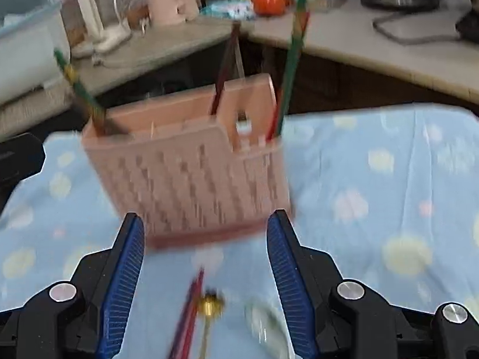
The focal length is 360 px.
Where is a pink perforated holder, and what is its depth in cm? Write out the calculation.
Position in the image: (201, 180)
Endpoints: (104, 188), (281, 148)
Size in pixels = sqrt((281 - 104)^2 + (188 - 148)^2) = 181 px
Actual size: about 17.7 cm
Distance = focal length * actual size / size in pixels = 360 * 17.7 / 181 = 35.2 cm
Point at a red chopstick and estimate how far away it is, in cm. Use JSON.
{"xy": [188, 312], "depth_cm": 30.6}
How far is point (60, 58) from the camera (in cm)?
34.4
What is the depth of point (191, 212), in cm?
35.5
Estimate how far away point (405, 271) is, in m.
0.271
